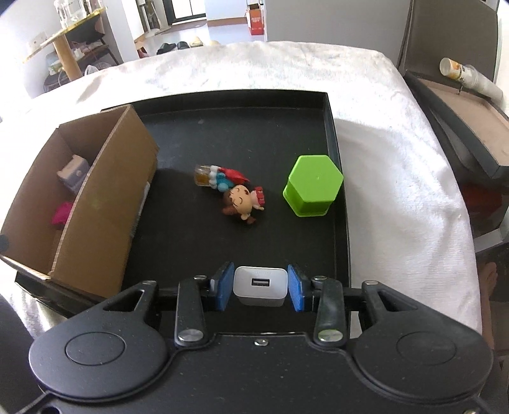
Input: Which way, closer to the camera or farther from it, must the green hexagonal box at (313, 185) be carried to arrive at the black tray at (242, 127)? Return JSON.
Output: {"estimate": "farther"}
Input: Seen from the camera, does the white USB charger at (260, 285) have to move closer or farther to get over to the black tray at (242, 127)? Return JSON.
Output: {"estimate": "farther"}
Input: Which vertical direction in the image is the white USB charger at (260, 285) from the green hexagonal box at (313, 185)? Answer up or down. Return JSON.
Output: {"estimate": "down"}
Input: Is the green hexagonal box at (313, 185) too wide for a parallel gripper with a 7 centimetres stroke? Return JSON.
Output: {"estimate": false}
